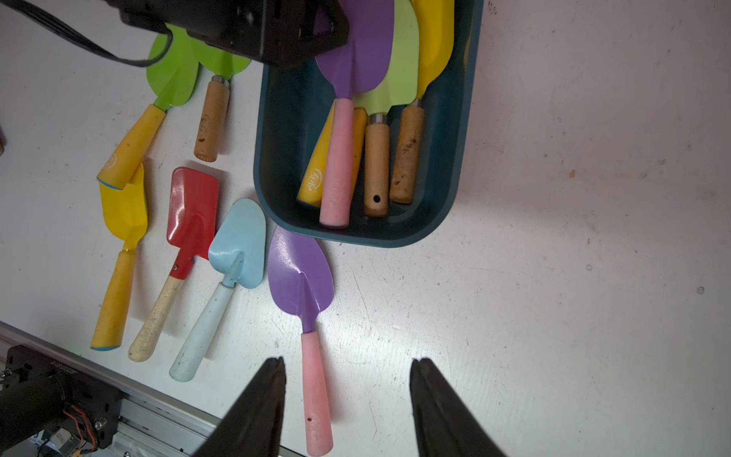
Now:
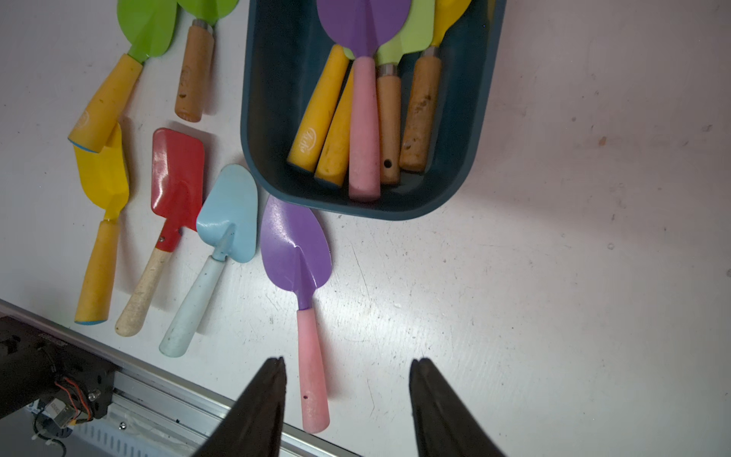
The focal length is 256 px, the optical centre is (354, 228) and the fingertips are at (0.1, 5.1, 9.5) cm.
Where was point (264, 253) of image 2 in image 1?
[271, 279]
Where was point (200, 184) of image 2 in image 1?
[213, 216]
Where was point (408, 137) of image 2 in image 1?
[397, 174]
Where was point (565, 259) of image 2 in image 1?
[548, 280]
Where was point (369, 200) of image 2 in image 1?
[365, 230]
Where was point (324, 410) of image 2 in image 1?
[328, 432]
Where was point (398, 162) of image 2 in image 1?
[387, 196]
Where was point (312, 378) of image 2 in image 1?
[316, 400]
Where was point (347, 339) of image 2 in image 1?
[349, 361]
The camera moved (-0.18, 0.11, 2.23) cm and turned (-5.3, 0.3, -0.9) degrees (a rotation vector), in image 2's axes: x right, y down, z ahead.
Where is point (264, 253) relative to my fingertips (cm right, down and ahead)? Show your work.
Match in image 1: (271, 279)
Lens distortion: small
With the camera's turn undone = (271, 279) rotated by (5.3, -0.3, 0.9) degrees = (270, 254)
Disparity in x = 270 - 264 = 6 px, too small to triangulate
Estimated depth: about 26.0 cm
Right of the camera: about -9.0 cm
Down from the camera: about 2.4 cm
From the fingertips = (right, down, depth) - fingertips = (-9.0, 2.4, 26.0) - (0.1, 5.1, 9.5) = (-9.1, -2.7, 16.5) cm
Between the fingers? no
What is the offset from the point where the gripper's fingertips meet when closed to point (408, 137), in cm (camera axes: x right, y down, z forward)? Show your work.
Match in image 1: (397, 174)
Lens distortion: small, but non-square pixels can throw off triangulation
Estimated depth: about 20.5 cm
Right of the camera: about 4.4 cm
Down from the camera: about -6.8 cm
From the fingertips = (right, down, depth) - fingertips = (4.4, -6.8, 20.5) - (0.1, 5.1, 9.5) = (4.3, -11.9, 11.0) cm
Between the fingers? no
